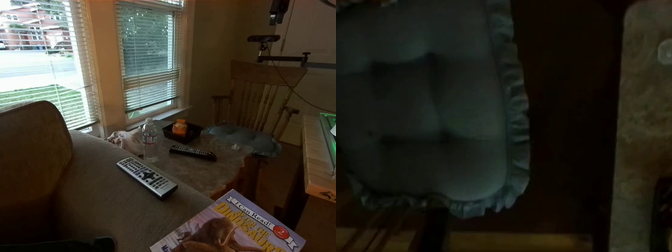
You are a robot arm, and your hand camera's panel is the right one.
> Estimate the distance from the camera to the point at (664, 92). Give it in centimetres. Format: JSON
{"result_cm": 69.2}
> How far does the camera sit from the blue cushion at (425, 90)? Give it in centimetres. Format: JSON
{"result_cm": 85.8}
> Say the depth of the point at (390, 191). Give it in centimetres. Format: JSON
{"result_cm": 92.6}
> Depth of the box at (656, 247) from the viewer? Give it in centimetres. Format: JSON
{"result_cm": 74.3}
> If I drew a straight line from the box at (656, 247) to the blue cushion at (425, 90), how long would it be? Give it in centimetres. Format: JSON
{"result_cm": 50.6}
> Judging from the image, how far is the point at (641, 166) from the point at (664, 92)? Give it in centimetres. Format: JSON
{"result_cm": 12.4}
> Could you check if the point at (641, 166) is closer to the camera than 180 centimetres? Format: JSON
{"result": true}
